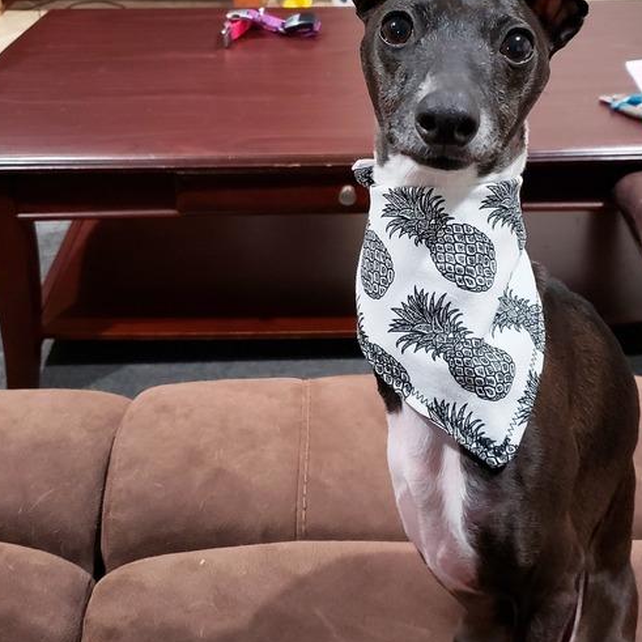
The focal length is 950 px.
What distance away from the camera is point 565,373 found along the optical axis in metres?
0.86

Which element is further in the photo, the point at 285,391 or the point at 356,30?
the point at 356,30

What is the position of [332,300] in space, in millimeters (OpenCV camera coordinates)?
(26, -46, 2100)

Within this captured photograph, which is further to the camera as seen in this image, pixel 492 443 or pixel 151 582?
pixel 151 582

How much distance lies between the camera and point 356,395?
1355 mm

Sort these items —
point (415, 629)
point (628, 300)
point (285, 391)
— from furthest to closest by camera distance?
point (628, 300)
point (285, 391)
point (415, 629)

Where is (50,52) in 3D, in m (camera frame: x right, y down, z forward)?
(-0.61, -0.60, 2.19)

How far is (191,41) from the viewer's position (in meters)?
2.26

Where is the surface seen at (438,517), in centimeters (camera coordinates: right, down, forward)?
(11, 18, 85)

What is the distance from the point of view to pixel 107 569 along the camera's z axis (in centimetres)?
120

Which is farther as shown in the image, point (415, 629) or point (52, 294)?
point (52, 294)

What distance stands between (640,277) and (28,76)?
142cm

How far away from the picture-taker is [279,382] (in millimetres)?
1410

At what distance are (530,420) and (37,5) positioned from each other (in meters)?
3.75

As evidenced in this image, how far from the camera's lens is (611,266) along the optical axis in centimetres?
218

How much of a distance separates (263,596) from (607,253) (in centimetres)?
143

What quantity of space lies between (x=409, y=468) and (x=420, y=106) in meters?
0.33

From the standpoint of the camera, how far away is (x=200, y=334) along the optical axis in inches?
79.9

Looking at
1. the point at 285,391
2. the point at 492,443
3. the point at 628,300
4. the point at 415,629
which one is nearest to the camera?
the point at 492,443

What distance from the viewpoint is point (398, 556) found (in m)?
1.12

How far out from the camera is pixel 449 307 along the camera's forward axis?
776mm

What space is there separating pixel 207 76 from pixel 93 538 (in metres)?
1.19

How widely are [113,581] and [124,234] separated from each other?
1.38m
